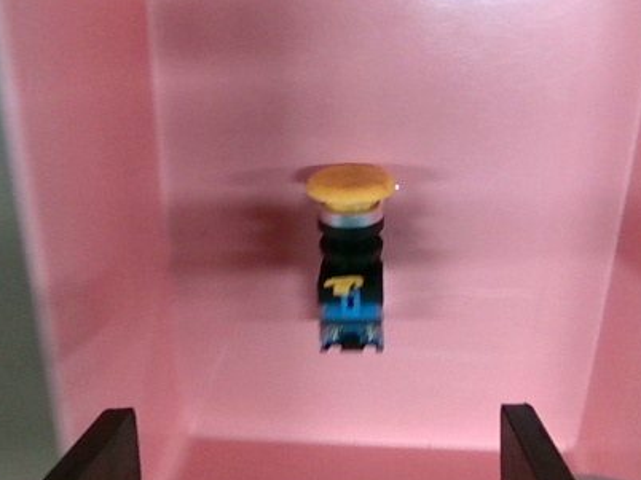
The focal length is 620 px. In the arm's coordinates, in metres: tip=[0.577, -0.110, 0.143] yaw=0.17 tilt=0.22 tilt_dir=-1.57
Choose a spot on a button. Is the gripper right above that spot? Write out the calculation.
Button: pixel (349, 263)
Going straight down, the gripper lands at: (342, 249)
Gap right in the image ≈ 0.003 m
Gap up in the image ≈ -0.008 m
Image right, in the arm's axes = (cos(yaw), sin(yaw)) = (cos(0.17), sin(0.17)) = (0.986, 0.169)
Image up, in the arm's axes = (-sin(yaw), cos(yaw)) = (-0.169, 0.986)
Move = gap right * image right + gap up * image up = 0.003 * (0.986, 0.169) + (-0.008) * (-0.169, 0.986) = (0.004, -0.007) m
Goal = tip + move = (0.577, -0.110) + (0.004, -0.007) = (0.581, -0.117) m
Length of the move = sqrt(0.004^2 + (-0.007)^2) = 0.008 m
Lined up (within 0.02 m)? 0.008 < 0.02, so yes
